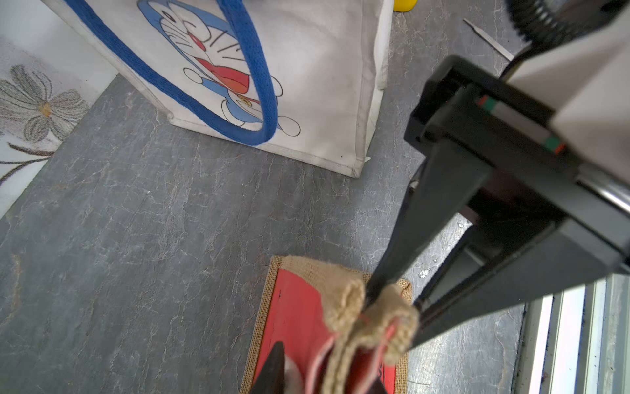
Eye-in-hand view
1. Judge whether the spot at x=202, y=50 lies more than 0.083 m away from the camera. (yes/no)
Yes
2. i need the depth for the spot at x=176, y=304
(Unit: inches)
10.8 in from the camera.
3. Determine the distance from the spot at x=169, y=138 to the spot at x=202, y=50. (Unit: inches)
Straight line: 7.6 in.
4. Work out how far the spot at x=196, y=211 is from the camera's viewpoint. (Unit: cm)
Close to 29.9 cm.
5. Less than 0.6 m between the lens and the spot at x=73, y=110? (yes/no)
Yes
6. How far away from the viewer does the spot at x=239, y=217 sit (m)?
About 0.293 m.
